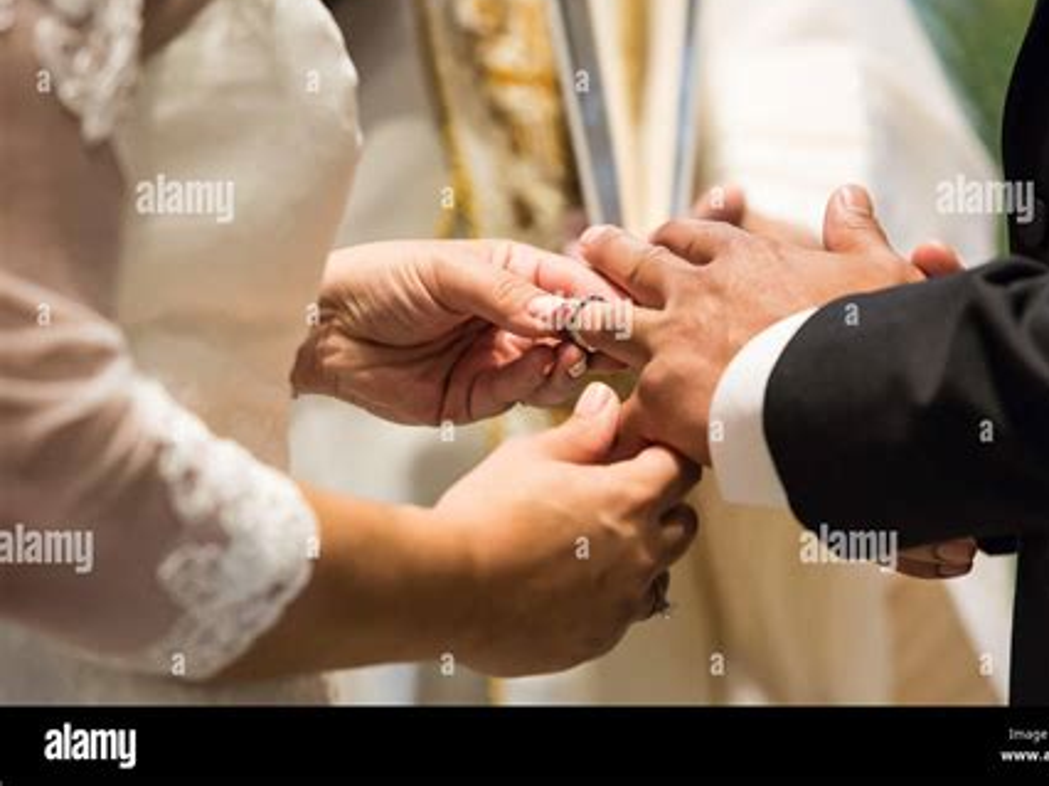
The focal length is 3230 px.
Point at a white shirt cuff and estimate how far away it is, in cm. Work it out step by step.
Location: (747, 422)
Edge pixels: (737, 501), (762, 331)
Apparent size = √((762 − 737)² + (501 − 331)²) = 172 px
Real size ≈ 6.8 cm
Distance from the camera = focal length × real size ÷ apparent size = 3230 × 6.8 ÷ 172 = 127.7 cm
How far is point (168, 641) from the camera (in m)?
1.240
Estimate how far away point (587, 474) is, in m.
1.331
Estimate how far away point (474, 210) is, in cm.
167.8
